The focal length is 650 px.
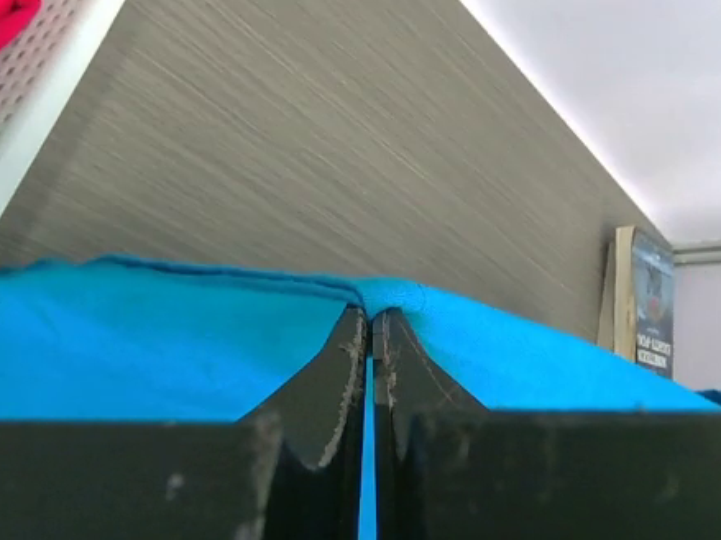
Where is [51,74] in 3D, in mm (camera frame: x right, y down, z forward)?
(-136, -86, 285)

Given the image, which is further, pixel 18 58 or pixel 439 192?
pixel 439 192

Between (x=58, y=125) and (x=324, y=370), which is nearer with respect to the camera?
(x=324, y=370)

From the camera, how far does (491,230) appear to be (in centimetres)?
66.7

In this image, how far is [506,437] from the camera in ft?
0.11

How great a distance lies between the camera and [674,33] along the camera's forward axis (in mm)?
633

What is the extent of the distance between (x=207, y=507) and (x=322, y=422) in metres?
0.05

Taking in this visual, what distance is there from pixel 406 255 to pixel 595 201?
14.47 inches

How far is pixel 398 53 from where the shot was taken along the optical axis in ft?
1.94

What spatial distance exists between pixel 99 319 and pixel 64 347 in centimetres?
2.3

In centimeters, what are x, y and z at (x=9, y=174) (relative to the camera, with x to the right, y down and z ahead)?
(-14.6, -4.0, 27.2)

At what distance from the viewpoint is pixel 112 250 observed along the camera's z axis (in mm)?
406

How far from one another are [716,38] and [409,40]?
0.32 meters

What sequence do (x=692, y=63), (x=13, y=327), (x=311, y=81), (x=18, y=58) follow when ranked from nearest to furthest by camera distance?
1. (x=18, y=58)
2. (x=13, y=327)
3. (x=311, y=81)
4. (x=692, y=63)

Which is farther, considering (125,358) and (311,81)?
(311,81)

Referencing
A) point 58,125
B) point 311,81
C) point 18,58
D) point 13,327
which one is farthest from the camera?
point 311,81

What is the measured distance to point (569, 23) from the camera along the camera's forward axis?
0.66 meters

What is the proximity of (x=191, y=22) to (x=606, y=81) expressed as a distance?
19.27 inches

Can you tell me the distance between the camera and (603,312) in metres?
0.81

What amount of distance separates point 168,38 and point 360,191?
0.20m

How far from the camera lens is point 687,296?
0.99 m

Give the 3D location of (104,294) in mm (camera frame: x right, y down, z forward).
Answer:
(-145, 14, 373)

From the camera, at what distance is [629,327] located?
2.554 feet
